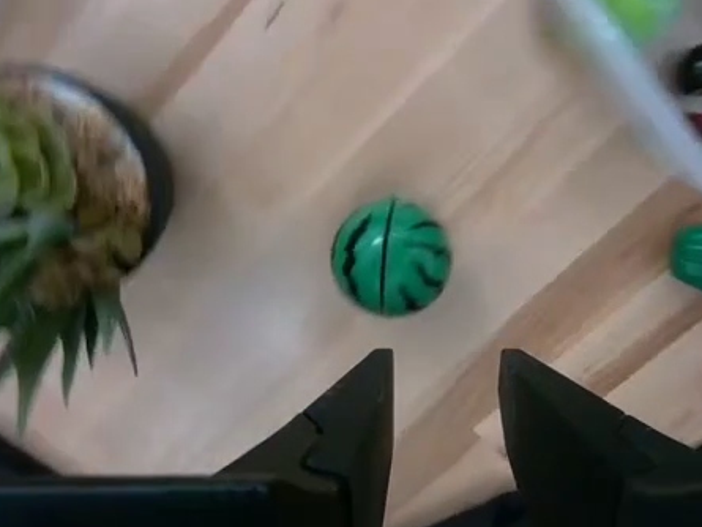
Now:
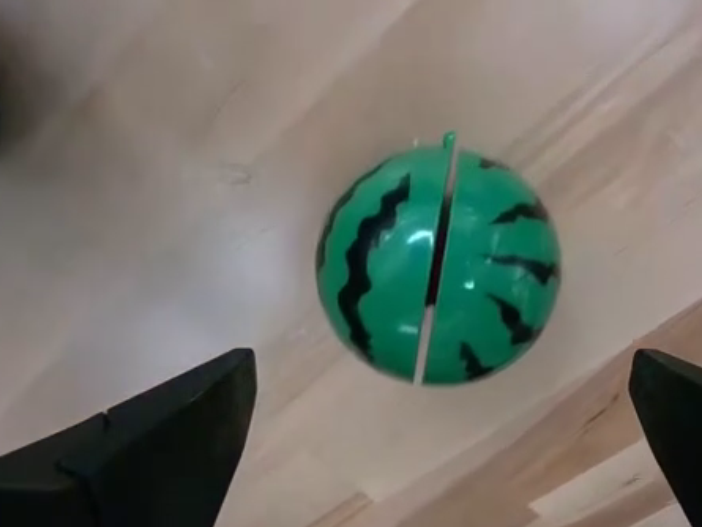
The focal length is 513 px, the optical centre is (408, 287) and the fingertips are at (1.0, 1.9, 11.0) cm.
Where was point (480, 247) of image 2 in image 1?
[404, 241]
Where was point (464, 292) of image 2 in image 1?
[399, 262]
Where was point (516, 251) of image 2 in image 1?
[427, 241]
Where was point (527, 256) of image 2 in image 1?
[429, 244]
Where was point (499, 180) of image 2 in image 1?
[413, 212]
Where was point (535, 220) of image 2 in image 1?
[432, 227]
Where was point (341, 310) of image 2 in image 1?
[344, 275]
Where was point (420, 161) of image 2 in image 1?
[377, 206]
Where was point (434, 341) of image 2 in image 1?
[388, 287]
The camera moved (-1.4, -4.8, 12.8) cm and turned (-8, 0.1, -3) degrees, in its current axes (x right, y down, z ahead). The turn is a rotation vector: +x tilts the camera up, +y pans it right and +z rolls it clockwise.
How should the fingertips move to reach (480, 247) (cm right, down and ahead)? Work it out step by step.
Same point in image 1: (404, 241)
Lens distortion: small
With the camera's turn undone = (404, 241) rotated by (8, -0.1, 3) degrees = (407, 167)
Shift in y = 167 - 247 = -80 px
Pixels from centre = 167 - 287 = -120 px
Depth = (focal length * move down - pixels from centre * move ahead) / shift = (513 * (-4.8) - (-120) * 12.8) / (-80) = (-2462.4 - (-1536)) / (-80) = -926.4 / (-80) = 11.6 cm
Right of the camera = (x - centre x) * depth / focal length = (480 - 408) * 11.6 / 513 = 1.6 cm
Down from the camera = (y - centre y) * depth / focal length = (247 - 287) * 11.6 / 513 = -0.9 cm
Offset = (right, down, depth) - fingertips = (1.6, -0.9, 11.6) - (1.0, 1.9, 11.0) = (0.6, -2.8, 0.6) cm
Between the fingers? no
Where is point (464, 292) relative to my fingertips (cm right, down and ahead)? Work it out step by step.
Same point in image 1: (399, 262)
Lens distortion: small
With the camera's turn undone = (399, 262) rotated by (8, -0.1, 3) degrees = (401, 189)
Shift in y = 189 - 292 = -103 px
Pixels from centre = 189 - 287 = -98 px
Depth = (focal length * move down - pixels from centre * move ahead) / shift = (513 * (-4.8) - (-98) * 12.8) / (-103) = (-2462.4 - (-1254.4)) / (-103) = -1208 / (-103) = 11.7 cm
Right of the camera = (x - centre x) * depth / focal length = (464 - 408) * 11.7 / 513 = 1.3 cm
Down from the camera = (y - centre y) * depth / focal length = (292 - 287) * 11.7 / 513 = 0.1 cm
Offset = (right, down, depth) - fingertips = (1.3, 0.1, 11.7) - (1.0, 1.9, 11.0) = (0.3, -1.8, 0.7) cm
Between the fingers? maybe
